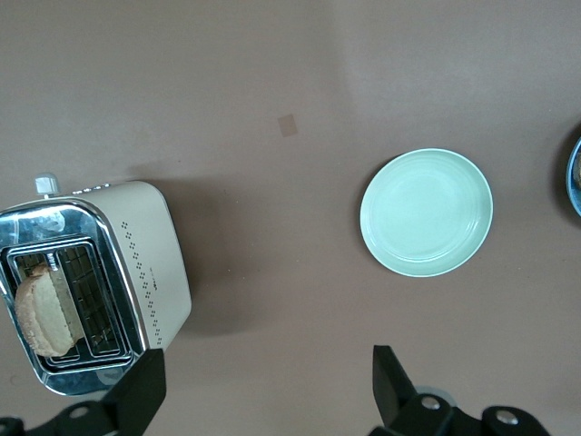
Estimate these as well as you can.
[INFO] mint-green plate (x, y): 428,212
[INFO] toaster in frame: Y.
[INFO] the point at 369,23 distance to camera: 0.494 m.
